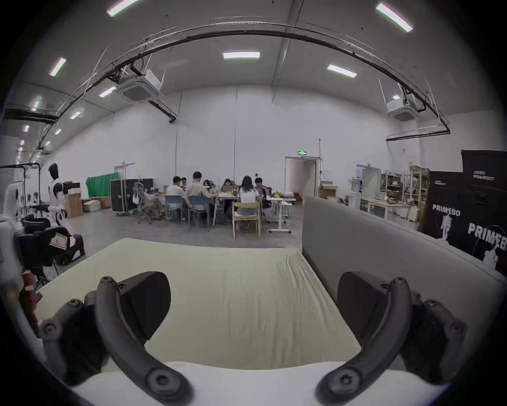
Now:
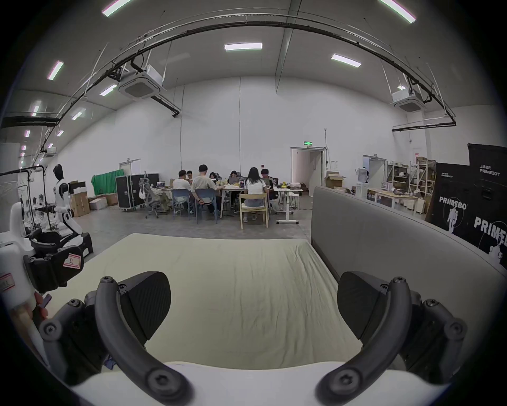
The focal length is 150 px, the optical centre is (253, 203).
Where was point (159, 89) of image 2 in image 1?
[157, 94]
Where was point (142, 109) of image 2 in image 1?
[139, 113]
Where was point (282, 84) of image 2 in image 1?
[278, 94]
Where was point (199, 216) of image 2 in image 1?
[192, 223]
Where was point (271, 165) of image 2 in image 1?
[265, 174]
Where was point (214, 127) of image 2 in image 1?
[209, 134]
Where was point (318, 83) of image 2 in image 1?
[314, 93]
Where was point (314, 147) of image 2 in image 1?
[308, 156]
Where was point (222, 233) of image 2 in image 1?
[214, 241]
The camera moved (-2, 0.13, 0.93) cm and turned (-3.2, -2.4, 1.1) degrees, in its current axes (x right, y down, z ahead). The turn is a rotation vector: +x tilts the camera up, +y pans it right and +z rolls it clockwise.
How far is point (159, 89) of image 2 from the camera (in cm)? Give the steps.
In image 1: (157, 94)
Lens distortion: too large to triangulate
Depth: about 245.9 cm
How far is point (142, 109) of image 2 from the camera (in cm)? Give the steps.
In image 1: (139, 113)
Lens distortion: too large to triangulate
Depth: about 518.1 cm
